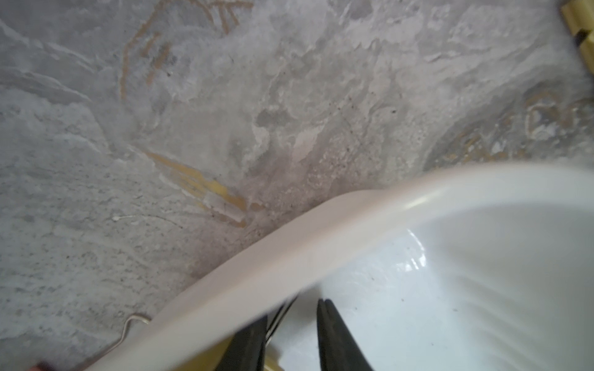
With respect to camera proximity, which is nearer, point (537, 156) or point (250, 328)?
point (250, 328)

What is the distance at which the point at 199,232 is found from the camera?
92 mm

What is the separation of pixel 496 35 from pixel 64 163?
7.40 inches

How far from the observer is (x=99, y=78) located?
83 mm

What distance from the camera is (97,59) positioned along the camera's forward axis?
3.24 inches

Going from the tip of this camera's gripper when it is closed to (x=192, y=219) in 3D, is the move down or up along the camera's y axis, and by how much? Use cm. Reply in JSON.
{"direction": "up", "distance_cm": 3.8}

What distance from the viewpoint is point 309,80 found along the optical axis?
0.087 metres

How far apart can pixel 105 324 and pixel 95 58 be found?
108 millimetres

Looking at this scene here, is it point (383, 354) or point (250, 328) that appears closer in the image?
point (250, 328)

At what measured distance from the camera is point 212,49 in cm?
8.4

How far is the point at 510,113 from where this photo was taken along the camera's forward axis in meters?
0.092

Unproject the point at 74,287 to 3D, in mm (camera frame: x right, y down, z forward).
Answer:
(-97, 41, 93)

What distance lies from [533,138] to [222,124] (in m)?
0.139

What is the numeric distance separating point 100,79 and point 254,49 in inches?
2.45

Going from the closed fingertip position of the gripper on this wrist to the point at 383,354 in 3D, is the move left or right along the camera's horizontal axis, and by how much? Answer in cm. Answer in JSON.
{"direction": "right", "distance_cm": 4.5}

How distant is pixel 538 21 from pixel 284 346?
0.175 metres

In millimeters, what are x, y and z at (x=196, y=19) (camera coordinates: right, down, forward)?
(-38, -63, 82)

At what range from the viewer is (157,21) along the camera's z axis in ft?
0.267

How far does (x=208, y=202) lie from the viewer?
91mm

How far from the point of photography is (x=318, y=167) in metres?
0.091

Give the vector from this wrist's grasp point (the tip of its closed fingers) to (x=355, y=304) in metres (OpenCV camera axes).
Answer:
(0.030, 0.000, 0.004)

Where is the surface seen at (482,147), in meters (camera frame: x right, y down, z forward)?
(0.086, -0.018, 0.094)

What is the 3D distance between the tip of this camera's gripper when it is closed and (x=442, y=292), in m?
0.071

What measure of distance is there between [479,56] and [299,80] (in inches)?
3.06
